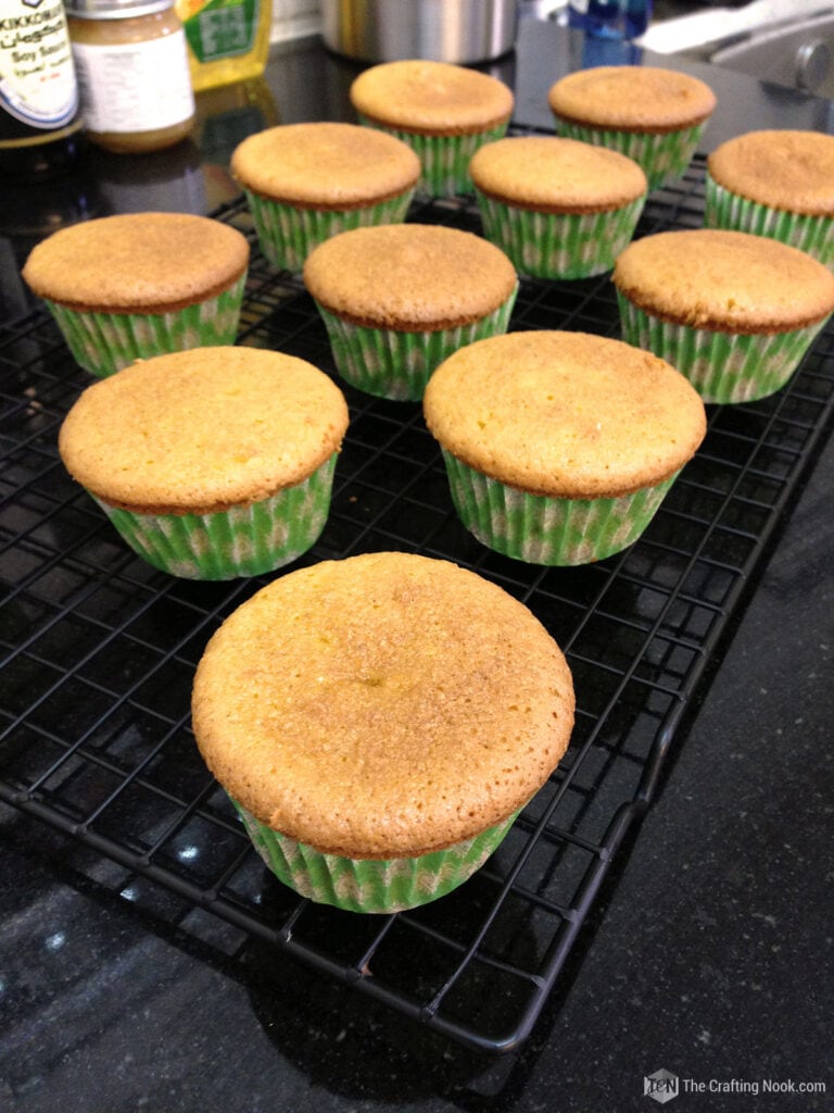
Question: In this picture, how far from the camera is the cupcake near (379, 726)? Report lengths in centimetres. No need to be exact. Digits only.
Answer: 30

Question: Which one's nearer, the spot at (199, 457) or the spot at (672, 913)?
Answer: spot at (672, 913)

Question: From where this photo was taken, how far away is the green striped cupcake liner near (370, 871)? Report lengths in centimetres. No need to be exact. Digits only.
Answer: 29

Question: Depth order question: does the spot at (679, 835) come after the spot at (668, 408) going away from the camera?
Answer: no

